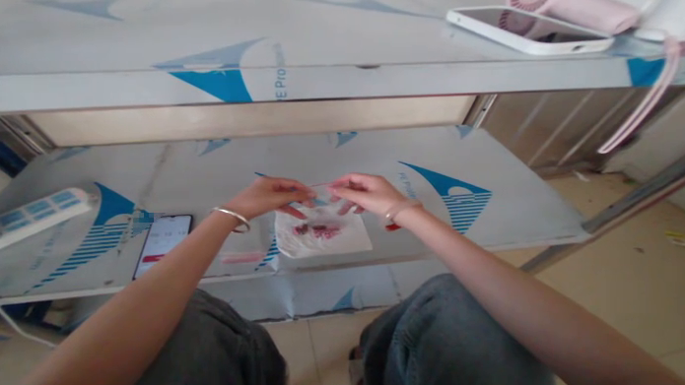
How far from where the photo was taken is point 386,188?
409 mm

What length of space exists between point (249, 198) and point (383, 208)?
0.536 feet

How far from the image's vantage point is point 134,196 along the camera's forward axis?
2.101ft

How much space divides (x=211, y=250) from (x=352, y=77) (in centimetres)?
26.1

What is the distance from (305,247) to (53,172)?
0.636 meters

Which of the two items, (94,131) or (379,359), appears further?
(94,131)

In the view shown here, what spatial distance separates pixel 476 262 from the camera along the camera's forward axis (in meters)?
0.318

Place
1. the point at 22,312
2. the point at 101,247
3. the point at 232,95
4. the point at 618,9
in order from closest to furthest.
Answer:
the point at 232,95
the point at 618,9
the point at 101,247
the point at 22,312

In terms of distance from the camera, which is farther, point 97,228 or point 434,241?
point 97,228

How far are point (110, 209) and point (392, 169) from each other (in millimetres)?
619

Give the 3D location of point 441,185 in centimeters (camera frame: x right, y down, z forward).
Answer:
(21.9, -2.7, 73.3)

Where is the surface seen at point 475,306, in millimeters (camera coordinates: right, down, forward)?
(120, 138, 320)

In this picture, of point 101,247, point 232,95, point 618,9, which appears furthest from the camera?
point 101,247

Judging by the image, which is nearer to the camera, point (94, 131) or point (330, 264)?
point (330, 264)

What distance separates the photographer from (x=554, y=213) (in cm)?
67.6

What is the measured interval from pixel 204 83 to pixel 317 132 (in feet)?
2.210

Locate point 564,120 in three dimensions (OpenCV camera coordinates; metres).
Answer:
(0.871, -0.385, 1.276)

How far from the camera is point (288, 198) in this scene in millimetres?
410

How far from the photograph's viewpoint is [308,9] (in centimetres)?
38.8

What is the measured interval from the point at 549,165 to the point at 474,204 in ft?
3.844

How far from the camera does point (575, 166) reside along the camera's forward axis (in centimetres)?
160.0

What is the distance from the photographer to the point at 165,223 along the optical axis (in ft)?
1.956

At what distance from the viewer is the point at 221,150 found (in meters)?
0.784
